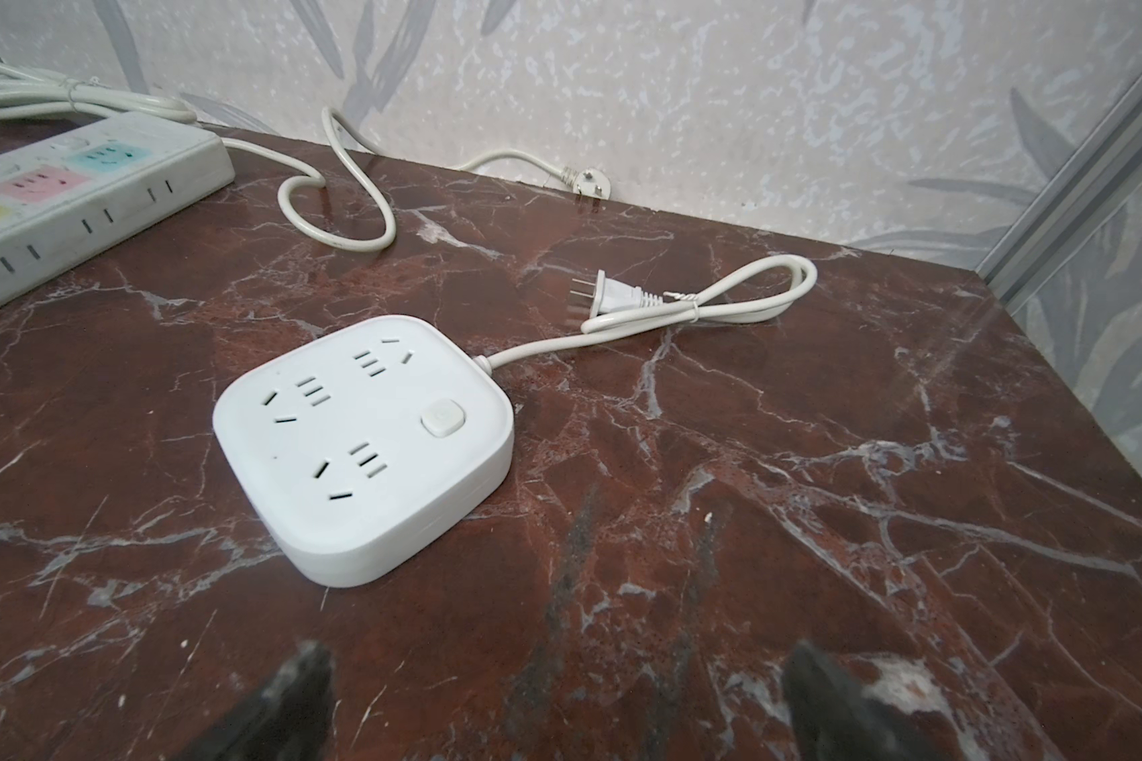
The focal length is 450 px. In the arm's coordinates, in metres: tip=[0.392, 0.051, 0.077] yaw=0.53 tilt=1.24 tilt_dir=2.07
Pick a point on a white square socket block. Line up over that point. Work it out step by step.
White square socket block: pixel (362, 431)
Spot straight below the gripper: (525, 738)
Error right in the picture ≈ -0.069 m
Error up in the picture ≈ 0.087 m
Picture right, in the arm's axes = (cos(yaw), sin(yaw)) = (cos(0.53), sin(0.53)) = (0.863, 0.506)
Picture up, in the arm's axes = (-sin(yaw), cos(yaw)) = (-0.506, 0.863)
Move = error right * picture right + error up * picture up = -0.069 * (0.863, 0.506) + 0.087 * (-0.506, 0.863) = (-0.104, 0.040) m
Goal = tip + move = (0.392, 0.051) + (-0.104, 0.040) = (0.288, 0.091) m
Distance to move = sqrt((-0.104)^2 + 0.040^2) = 0.111 m
Lined up already (within 0.02 m)? 0.111 >= 0.02, so no
